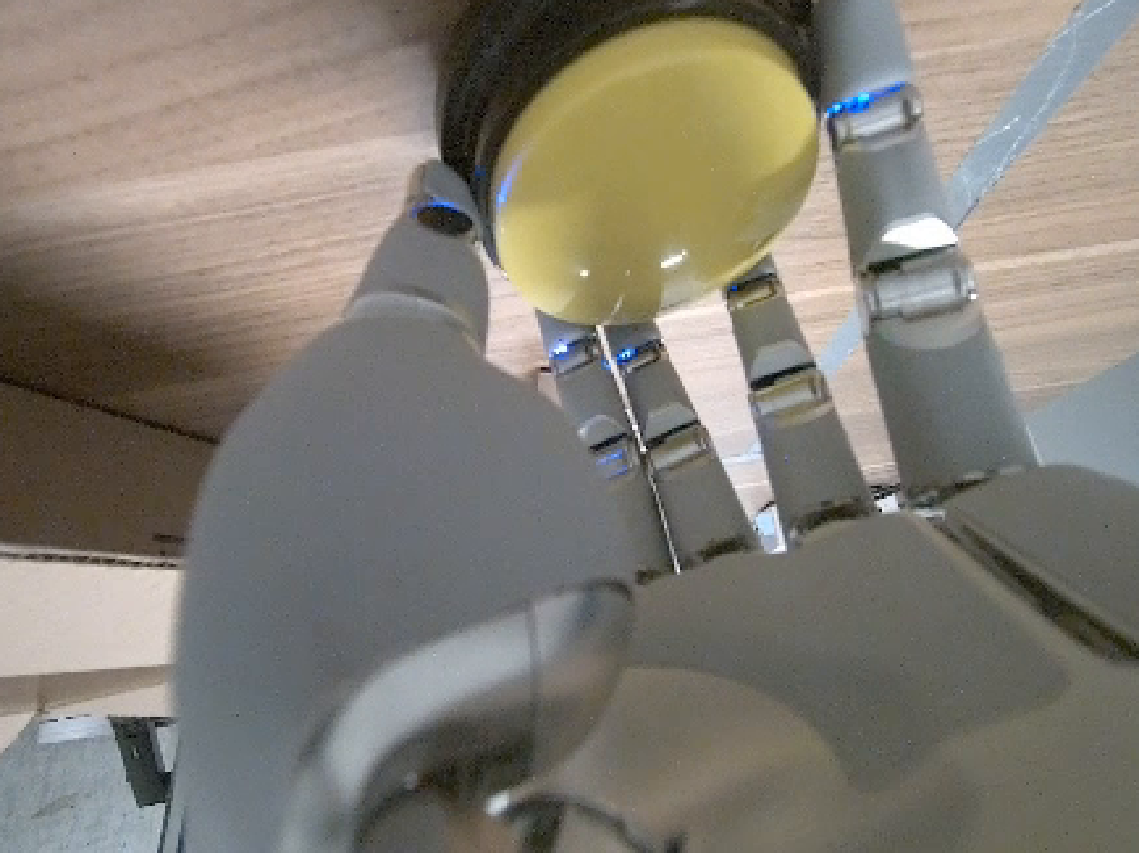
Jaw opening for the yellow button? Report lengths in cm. around 6.3 cm
